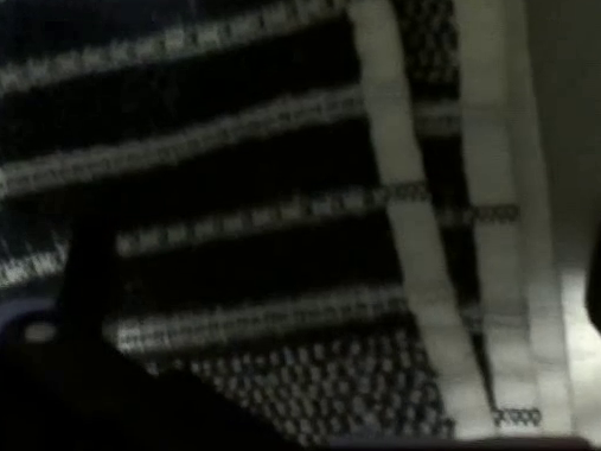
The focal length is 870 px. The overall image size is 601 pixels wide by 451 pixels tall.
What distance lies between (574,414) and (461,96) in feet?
0.231

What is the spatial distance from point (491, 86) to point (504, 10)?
0.043ft

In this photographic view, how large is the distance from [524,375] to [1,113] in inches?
4.44

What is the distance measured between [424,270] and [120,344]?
0.063 meters

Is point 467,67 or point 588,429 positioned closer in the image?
point 467,67

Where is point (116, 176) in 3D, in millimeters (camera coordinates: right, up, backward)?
(-36, 9, -165)

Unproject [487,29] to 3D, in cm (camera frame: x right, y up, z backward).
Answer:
(3.1, 3.3, -14.7)

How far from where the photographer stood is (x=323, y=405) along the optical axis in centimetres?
17.4

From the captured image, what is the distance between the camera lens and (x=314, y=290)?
0.550ft

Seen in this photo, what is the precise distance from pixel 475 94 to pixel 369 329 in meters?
0.048

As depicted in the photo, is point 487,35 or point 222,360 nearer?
point 487,35

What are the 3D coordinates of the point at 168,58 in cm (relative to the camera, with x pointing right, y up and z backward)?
(-2.4, 3.0, -15.3)

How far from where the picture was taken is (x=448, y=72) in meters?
0.152

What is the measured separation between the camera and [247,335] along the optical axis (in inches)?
6.79

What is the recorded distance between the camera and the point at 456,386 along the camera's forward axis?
17.0 centimetres

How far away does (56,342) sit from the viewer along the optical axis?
0.112 meters

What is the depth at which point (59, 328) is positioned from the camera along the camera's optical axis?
0.383 ft

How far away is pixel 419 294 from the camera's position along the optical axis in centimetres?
16.5

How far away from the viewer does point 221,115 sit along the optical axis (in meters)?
0.157

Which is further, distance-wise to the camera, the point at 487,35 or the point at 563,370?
the point at 563,370

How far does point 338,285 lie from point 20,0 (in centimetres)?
8.1
